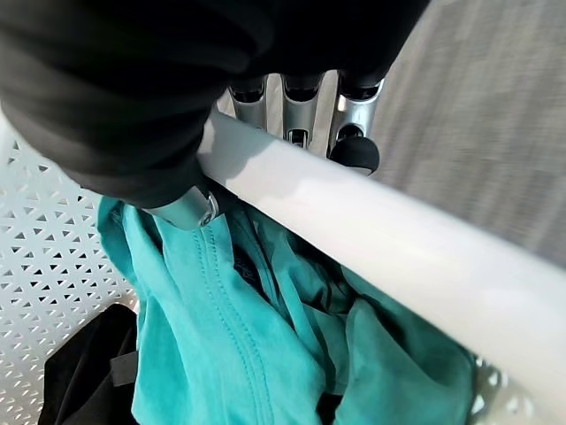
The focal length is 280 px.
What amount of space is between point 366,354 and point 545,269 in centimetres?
6.1

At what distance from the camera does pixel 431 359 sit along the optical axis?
10.5 cm

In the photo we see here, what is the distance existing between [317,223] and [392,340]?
5.5 centimetres

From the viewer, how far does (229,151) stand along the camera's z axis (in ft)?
0.347

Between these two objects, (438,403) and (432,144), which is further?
(432,144)

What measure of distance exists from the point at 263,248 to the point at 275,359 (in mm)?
44

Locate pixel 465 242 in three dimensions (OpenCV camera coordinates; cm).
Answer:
(5.3, 0.4, 7.6)

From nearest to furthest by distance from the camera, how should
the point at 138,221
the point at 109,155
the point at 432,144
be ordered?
the point at 109,155
the point at 138,221
the point at 432,144

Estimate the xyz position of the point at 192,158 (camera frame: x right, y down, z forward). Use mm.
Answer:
(-23, -20, 84)

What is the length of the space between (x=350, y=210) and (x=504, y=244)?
40mm

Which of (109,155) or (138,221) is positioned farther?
(138,221)

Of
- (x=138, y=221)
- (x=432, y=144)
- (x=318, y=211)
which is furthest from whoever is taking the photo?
(x=432, y=144)

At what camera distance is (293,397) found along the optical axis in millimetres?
108

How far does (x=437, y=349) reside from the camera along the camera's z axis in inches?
4.11

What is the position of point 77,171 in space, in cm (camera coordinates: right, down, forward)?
(-4.8, -1.4, 7.0)

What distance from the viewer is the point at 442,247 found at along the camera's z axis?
0.078 metres

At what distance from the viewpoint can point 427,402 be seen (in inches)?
3.90

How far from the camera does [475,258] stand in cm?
7.4

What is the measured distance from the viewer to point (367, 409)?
99 millimetres

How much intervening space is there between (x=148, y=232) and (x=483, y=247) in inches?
4.90

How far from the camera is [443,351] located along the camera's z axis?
10.4 cm

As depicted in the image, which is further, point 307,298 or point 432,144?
point 432,144

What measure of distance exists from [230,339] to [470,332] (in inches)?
3.18
